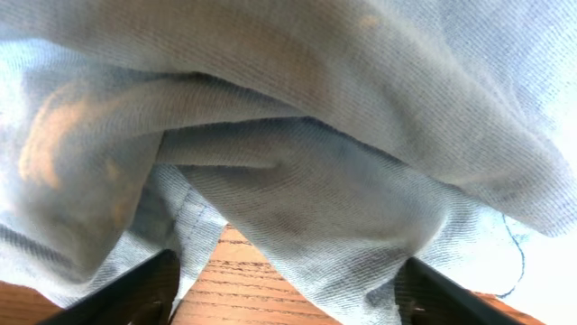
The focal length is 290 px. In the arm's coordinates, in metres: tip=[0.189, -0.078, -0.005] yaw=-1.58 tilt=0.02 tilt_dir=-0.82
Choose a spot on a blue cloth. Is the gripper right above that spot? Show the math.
Blue cloth: pixel (306, 181)
Going straight down, the gripper lands at: (286, 267)
Gap right in the image ≈ 0.006 m
Gap up in the image ≈ 0.033 m
Image right, in the arm's axes = (cos(yaw), sin(yaw)) = (cos(-1.58), sin(-1.58)) = (-0.009, -1.000)
Image up, in the arm's axes = (-sin(yaw), cos(yaw)) = (1.000, -0.009)
Move = gap right · image right + gap up · image up = 0.006 · (-0.009, -1.000) + 0.033 · (1.000, -0.009) = (0.033, -0.006) m
Goal = tip + move = (0.189, -0.078) + (0.033, -0.006) = (0.222, -0.084) m
Distance to move = √(0.033² + (-0.006)²) = 0.034 m
Lined up (within 0.02 m)? 0.034 ≥ 0.02, so no
